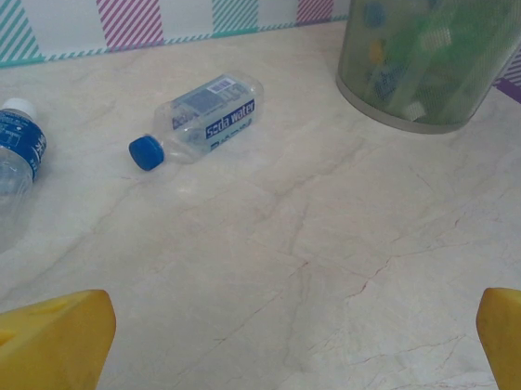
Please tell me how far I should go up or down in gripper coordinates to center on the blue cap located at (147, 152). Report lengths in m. You'd move 0.062 meters down.
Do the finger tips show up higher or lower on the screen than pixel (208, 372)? In the 2D image, the finger tips appear higher than pixel (208, 372).
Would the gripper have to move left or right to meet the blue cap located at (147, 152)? Going by the photo, left.
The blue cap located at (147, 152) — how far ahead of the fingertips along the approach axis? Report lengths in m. 0.252 meters forward.
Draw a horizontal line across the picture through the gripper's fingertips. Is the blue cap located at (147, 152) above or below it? The blue cap located at (147, 152) appears above the gripper's fingertips in the picture.
